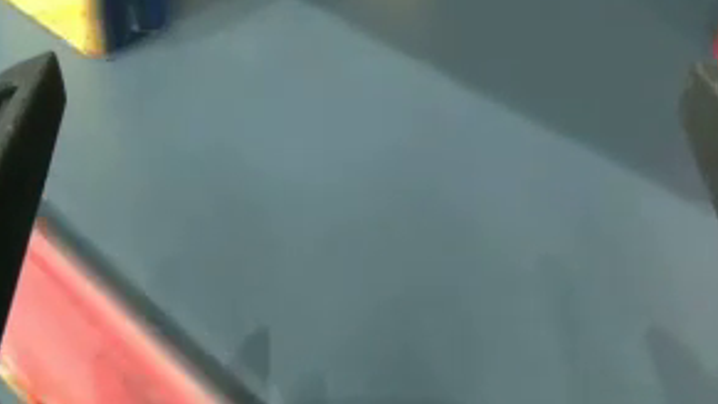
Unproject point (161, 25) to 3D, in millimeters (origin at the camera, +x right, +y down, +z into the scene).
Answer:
(-73, -65, 289)

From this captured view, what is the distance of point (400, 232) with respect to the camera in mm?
227

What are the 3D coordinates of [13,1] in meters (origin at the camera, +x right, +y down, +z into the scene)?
(-0.134, -0.077, 0.298)

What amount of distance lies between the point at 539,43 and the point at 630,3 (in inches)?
2.09

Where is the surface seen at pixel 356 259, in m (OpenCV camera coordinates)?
(-0.001, 0.015, 0.221)

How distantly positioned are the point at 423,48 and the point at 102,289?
0.134m

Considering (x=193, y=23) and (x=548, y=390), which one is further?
(x=193, y=23)

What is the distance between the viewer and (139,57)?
0.274 metres

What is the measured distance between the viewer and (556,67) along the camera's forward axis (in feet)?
0.891

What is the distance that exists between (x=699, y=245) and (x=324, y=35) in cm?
13.8

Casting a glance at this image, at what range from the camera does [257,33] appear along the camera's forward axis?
0.939ft

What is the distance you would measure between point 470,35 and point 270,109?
0.079 m

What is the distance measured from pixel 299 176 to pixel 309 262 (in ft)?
0.101

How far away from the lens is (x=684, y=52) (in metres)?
0.284

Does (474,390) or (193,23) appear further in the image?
(193,23)

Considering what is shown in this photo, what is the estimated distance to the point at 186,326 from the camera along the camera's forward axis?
0.682 ft

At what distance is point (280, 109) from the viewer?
0.257m

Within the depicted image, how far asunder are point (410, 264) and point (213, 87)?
0.307 feet

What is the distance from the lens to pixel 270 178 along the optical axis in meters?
0.239

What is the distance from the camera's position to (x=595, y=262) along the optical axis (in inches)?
8.69
